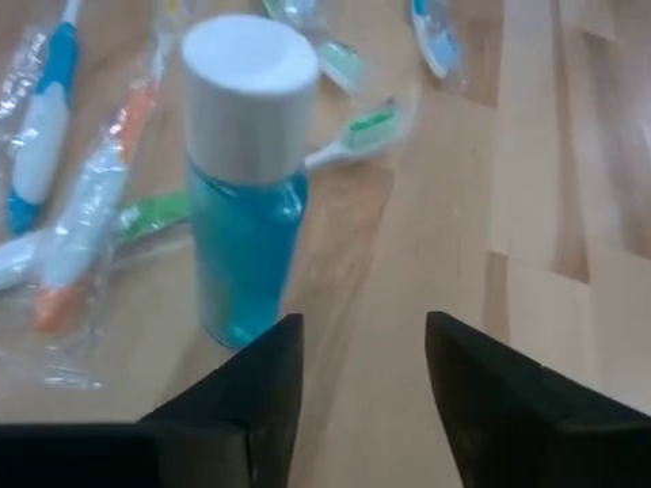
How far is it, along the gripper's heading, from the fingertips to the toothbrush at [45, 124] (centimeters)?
7.3 centimeters along the approach axis.
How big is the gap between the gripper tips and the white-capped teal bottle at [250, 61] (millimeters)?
67 millimeters from the fingertips.
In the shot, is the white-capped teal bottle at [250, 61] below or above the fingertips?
The white-capped teal bottle at [250, 61] appears above the fingertips in the shot.
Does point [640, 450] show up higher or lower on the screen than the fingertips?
Point [640, 450] is lower in the photo.
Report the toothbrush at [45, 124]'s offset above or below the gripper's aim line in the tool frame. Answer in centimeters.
The gripper should go 4.3 centimeters up.
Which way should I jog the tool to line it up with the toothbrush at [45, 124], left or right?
Looks like left.
